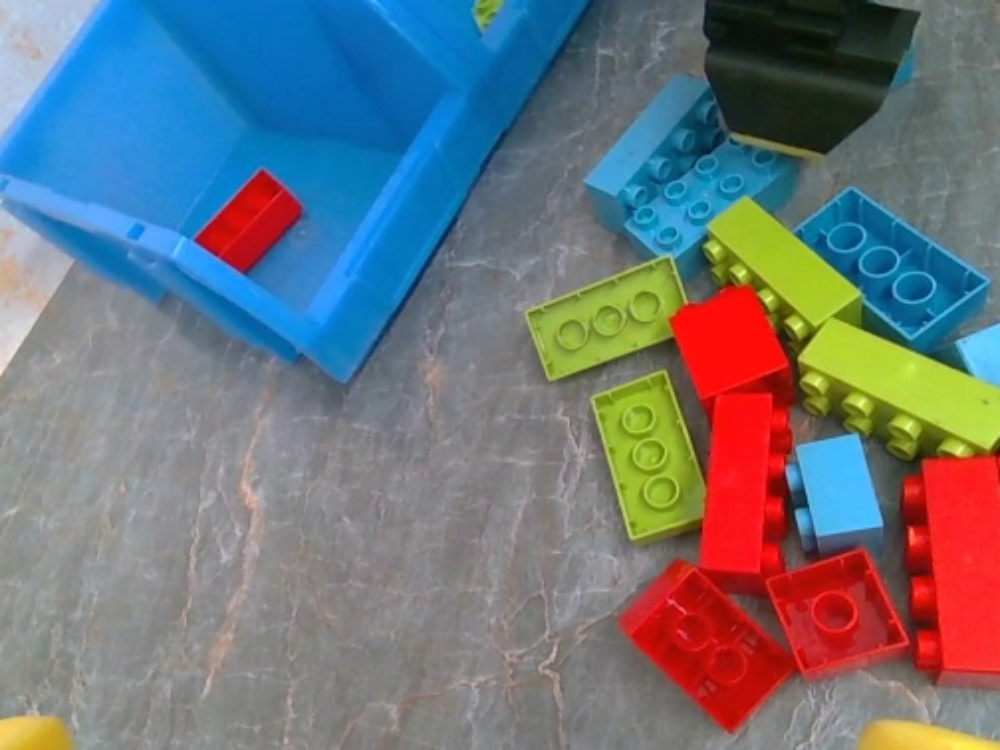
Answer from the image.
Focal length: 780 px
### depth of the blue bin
approximately 40.3 centimeters

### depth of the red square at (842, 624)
approximately 24.5 centimeters

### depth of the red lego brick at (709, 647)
approximately 25.7 centimeters

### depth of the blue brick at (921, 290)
approximately 26.9 centimeters

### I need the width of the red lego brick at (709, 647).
approximately 3.2 centimeters

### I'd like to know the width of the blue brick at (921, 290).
approximately 3.0 centimeters

